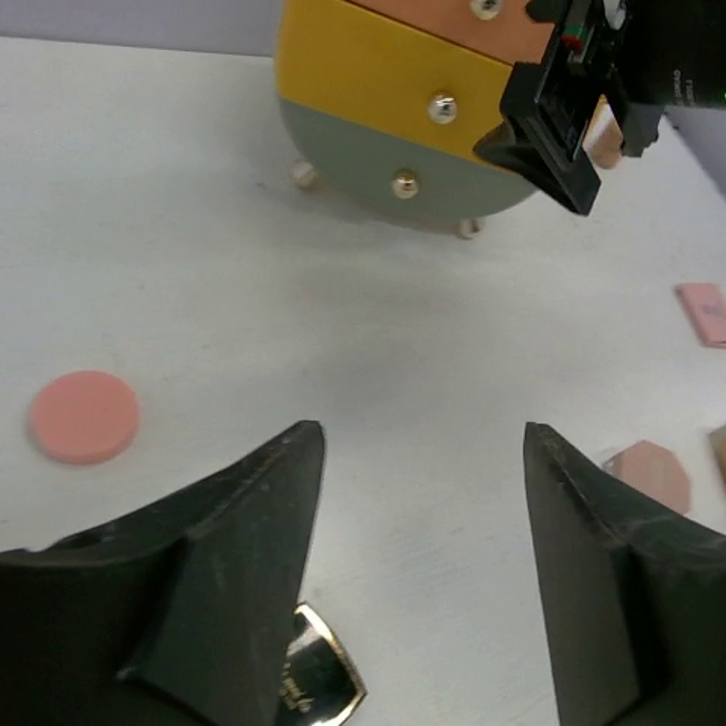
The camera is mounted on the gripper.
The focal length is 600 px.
[request] Give me the fingertip distance to the pink faceted jar. (in inches)
[reply] 14.0 inches.
[request] which one closer to gripper, the flat pink disc or the black square compact?
[reply] The black square compact.
